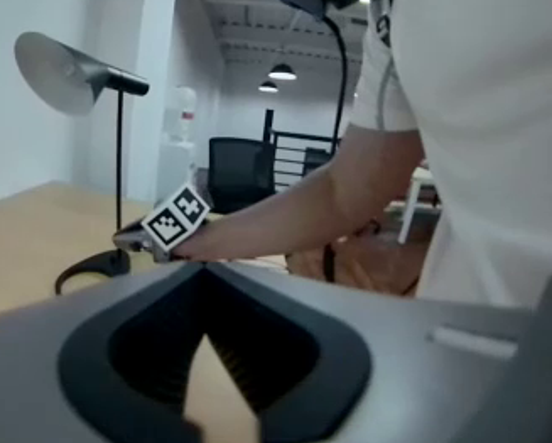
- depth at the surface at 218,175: 1.50 m
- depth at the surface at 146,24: 0.86 m
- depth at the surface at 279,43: 3.43 m
